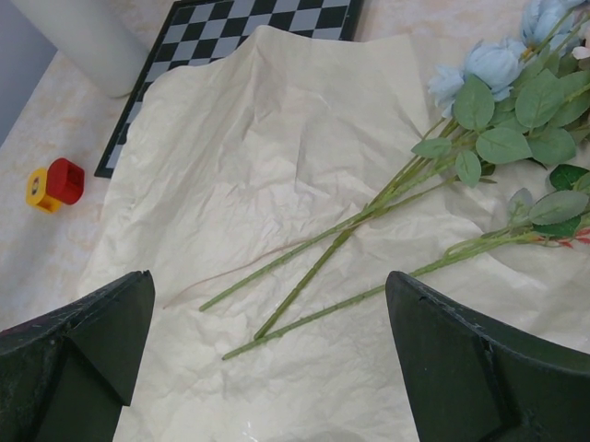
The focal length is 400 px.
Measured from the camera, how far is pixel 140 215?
1.564 feet

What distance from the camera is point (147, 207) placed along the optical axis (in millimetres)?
476

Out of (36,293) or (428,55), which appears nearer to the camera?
(428,55)

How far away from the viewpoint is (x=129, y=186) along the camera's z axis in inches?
19.53

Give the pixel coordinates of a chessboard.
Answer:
(255, 23)

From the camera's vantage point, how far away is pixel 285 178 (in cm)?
41.4

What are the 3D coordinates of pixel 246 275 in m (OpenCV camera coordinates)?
(-0.050, 0.057, 0.410)

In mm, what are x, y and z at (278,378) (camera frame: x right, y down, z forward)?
(-15, 145, 365)

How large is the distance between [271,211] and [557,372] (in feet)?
1.170

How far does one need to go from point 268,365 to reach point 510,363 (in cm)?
32.6

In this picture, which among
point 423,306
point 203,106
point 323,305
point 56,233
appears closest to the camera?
point 423,306

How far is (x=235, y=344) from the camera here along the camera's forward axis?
0.392 meters

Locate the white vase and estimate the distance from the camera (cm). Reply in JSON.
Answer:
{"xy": [85, 37], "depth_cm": 51.7}

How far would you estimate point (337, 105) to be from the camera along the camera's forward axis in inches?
17.18

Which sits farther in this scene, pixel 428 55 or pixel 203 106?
pixel 203 106

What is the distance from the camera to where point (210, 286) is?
41.9 cm

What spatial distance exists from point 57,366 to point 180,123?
457 mm

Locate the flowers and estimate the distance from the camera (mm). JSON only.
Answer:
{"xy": [521, 101], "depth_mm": 321}

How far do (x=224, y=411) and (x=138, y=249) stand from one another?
0.687ft

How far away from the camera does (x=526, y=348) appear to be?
8.0 cm
